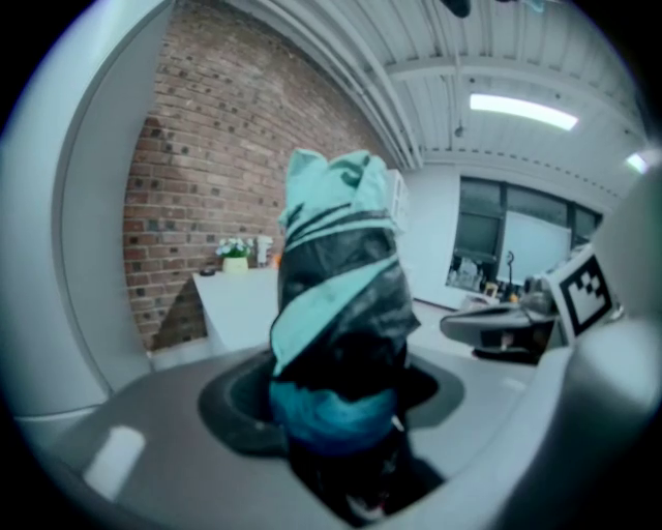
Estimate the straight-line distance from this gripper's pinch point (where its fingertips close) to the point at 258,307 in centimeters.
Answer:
40.6

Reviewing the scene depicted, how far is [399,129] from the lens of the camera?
151.5cm

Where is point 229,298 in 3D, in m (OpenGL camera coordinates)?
(-0.337, -0.111, -0.457)

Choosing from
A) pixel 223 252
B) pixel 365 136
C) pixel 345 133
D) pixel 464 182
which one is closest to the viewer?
pixel 223 252

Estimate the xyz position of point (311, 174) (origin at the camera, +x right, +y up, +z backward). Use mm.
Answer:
(-11, 53, -83)

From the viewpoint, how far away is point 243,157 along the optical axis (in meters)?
0.668

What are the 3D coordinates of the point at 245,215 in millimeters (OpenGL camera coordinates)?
(-469, 273, -774)

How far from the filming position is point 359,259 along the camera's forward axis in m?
0.073

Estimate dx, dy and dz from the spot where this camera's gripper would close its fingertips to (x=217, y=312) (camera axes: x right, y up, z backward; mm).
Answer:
(-320, -76, -255)

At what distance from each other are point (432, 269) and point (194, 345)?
10.235 feet

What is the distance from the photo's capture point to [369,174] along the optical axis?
8.0 centimetres

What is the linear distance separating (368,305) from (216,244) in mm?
865

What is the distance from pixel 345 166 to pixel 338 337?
91mm

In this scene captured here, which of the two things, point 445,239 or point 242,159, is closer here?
point 242,159

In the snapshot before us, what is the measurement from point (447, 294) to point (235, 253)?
3038 millimetres

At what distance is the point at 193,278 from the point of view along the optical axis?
1.824ft

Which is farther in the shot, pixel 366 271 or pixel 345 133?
pixel 345 133

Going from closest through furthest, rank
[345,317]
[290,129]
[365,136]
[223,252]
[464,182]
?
[345,317]
[223,252]
[290,129]
[365,136]
[464,182]

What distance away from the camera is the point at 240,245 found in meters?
0.700

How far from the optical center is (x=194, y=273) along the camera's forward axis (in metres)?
0.612

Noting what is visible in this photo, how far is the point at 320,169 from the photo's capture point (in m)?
0.083

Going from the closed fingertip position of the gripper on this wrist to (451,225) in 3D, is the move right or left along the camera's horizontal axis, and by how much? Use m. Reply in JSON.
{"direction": "right", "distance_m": 2.040}

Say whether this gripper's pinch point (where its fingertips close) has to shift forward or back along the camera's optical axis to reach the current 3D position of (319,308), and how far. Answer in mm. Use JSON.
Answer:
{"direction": "back", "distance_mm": 42}

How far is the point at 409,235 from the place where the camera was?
261.0 cm

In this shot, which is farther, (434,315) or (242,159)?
(434,315)

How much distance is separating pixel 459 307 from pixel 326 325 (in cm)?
317.6

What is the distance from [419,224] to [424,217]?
14.4 cm
